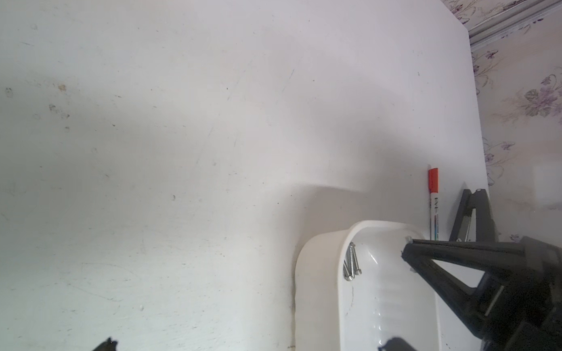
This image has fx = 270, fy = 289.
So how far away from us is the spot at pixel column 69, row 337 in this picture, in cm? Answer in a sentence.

The distance between the lens and the spot at pixel column 69, row 337 is 14.5 centimeters.

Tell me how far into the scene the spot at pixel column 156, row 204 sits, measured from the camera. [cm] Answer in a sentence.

From the lens, the spot at pixel column 156, row 204 is about 19.2 centimeters away.

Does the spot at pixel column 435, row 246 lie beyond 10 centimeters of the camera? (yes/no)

Yes.

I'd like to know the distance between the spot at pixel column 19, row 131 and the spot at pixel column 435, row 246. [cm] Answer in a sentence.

The direct distance between the spot at pixel column 19, row 131 and the spot at pixel column 435, row 246 works out to 32.3 centimeters.

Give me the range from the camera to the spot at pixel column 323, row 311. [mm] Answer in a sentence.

The spot at pixel column 323, row 311 sits 213 millimeters from the camera.

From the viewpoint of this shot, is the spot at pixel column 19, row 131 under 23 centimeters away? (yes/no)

Yes.

